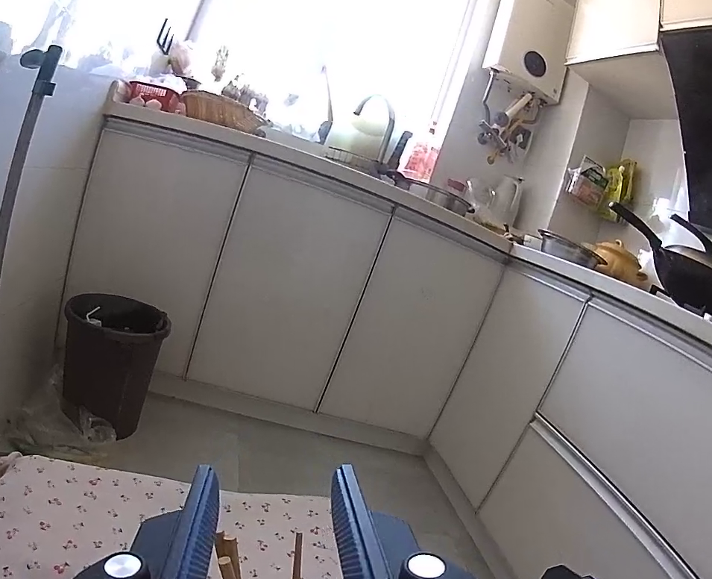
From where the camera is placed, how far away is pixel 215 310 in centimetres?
117.9

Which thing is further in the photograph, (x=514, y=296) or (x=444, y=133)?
(x=444, y=133)

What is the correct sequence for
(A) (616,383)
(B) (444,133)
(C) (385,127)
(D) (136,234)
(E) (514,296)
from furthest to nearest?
(B) (444,133) → (C) (385,127) → (E) (514,296) → (D) (136,234) → (A) (616,383)

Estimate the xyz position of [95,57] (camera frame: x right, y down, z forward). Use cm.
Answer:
(-52.4, -53.3, 78.8)

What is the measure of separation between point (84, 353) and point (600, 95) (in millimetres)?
1979

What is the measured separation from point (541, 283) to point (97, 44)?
1216 millimetres

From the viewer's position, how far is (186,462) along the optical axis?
0.983 m

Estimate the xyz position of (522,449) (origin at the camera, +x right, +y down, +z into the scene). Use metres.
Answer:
(0.425, 0.374, 1.041)

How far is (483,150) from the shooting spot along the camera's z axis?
5.985 ft

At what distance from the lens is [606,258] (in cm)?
134.5

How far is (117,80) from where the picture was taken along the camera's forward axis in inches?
37.86

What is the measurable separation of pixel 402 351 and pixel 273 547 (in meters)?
0.895

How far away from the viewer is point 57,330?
3.398 ft

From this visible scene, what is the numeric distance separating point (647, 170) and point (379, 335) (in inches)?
49.59

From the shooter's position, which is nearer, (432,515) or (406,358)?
(432,515)

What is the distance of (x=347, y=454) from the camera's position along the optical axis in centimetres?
132.3

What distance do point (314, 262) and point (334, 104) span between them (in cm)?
79.6

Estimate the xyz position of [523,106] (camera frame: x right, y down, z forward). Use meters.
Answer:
(0.715, -0.776, 1.730)

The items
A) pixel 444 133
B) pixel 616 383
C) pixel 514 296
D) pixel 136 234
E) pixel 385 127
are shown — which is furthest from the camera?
pixel 444 133

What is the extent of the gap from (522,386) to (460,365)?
29.7 centimetres

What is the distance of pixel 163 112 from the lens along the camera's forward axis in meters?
1.014

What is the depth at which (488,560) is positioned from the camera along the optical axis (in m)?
1.009

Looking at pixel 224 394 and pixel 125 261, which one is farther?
pixel 224 394
